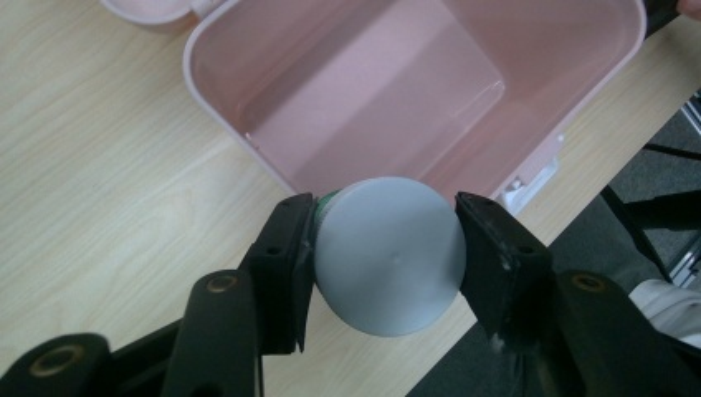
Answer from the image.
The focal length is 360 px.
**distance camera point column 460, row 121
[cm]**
Point column 460, row 121 sits about 31.8 centimeters away.

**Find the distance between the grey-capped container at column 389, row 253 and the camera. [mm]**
It's about 78 millimeters away.

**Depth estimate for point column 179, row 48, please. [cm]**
27.7 centimeters.

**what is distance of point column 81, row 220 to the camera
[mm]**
It's roughly 267 millimeters from the lens.

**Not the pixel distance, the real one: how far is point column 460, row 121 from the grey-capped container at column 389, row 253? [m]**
It's about 0.268 meters.

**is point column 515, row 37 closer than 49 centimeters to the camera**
yes

